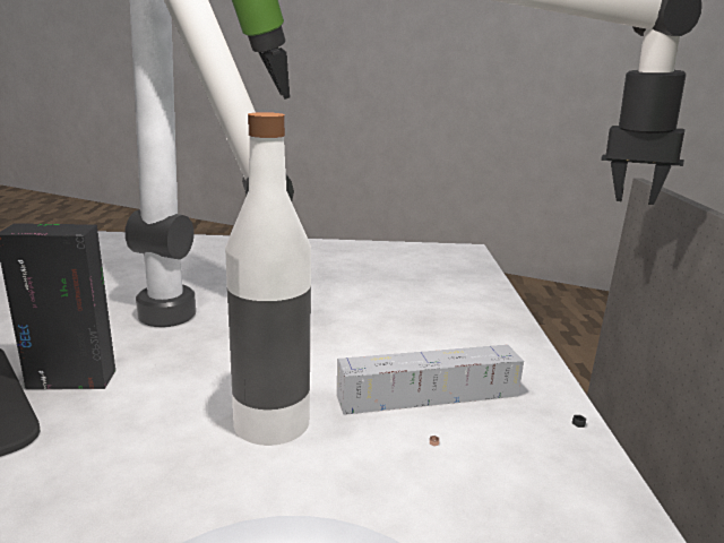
### What depth would a depth sensor at the camera report for the bottle seen at (268, 298)? I need it in mm.
490 mm

### Determine whether the surface at (700, 172) is positioned at a distance of less than 1000 mm from the camera.
no

### From where this photo was taken, how far away is the surface at (84, 243)? I need it in mm.
562 mm

### Work out which of the surface at (643, 28) and the surface at (600, 421) is closer to the camera.
the surface at (600, 421)

